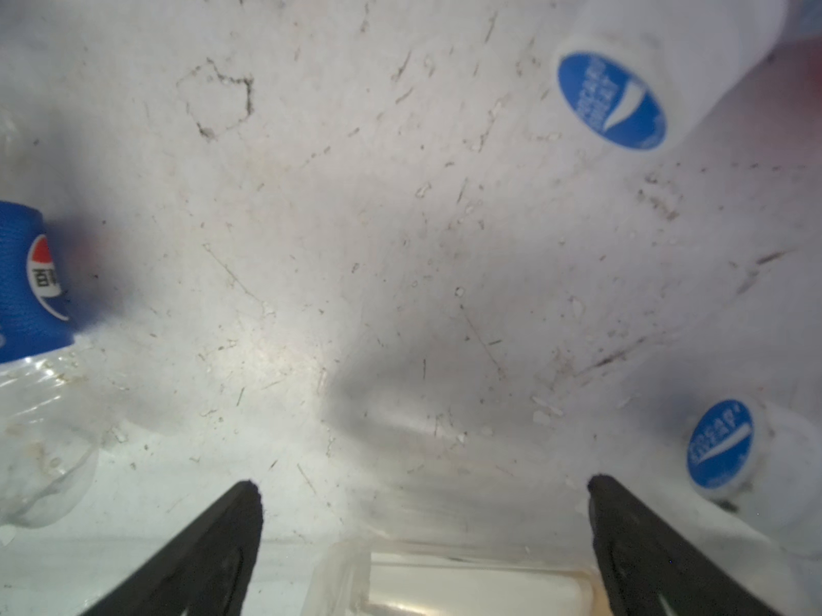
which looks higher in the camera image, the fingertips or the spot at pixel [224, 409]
The spot at pixel [224, 409] is higher in the camera image.
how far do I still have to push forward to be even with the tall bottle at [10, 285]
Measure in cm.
2.5 cm or so.
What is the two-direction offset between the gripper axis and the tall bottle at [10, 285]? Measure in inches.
It's 4.6 in left and 1.9 in up.
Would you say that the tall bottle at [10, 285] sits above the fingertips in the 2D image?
Yes.
